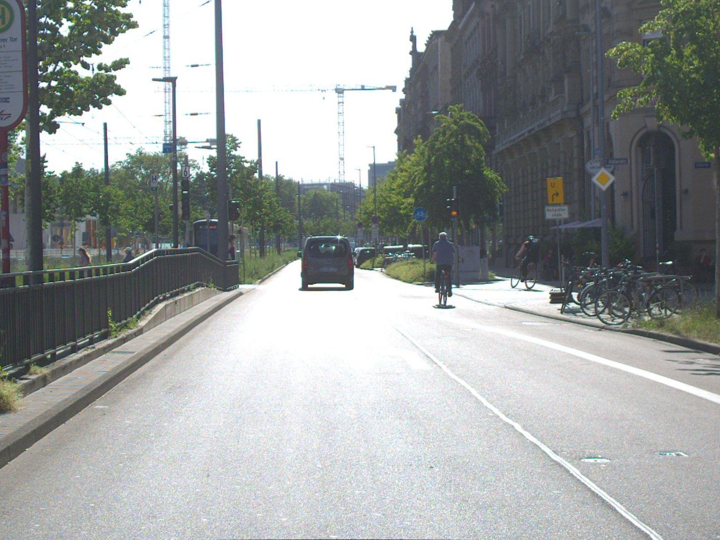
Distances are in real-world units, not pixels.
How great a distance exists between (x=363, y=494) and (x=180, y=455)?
2.16m

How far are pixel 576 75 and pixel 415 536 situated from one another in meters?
56.5

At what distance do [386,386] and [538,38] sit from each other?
62.2 metres

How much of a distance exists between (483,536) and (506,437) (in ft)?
13.8

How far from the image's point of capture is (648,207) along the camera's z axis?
51156mm

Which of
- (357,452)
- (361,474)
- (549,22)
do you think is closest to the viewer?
(361,474)

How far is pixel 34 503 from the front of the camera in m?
8.97

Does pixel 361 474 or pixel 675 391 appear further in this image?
pixel 675 391

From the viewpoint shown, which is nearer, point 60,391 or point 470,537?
point 470,537

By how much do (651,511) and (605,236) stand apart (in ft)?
152

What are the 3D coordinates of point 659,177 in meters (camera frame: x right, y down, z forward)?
(9.97, -3.07, 51.50)

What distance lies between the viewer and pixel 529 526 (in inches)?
329

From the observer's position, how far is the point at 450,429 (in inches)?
512

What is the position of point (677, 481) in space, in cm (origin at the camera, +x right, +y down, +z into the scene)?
(208, 138, 1015)

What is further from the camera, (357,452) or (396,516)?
(357,452)

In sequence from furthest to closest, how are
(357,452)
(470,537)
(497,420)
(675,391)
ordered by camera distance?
(675,391)
(497,420)
(357,452)
(470,537)

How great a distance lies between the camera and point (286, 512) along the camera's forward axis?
8.80 m

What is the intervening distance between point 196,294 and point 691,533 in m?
23.7

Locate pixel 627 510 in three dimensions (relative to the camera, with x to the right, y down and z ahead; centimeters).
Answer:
(155, 139, 896)

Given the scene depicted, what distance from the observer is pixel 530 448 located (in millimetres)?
11719

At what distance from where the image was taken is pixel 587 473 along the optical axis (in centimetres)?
1040

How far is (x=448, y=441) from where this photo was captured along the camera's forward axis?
12131mm

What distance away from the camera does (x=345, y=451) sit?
11.2 m
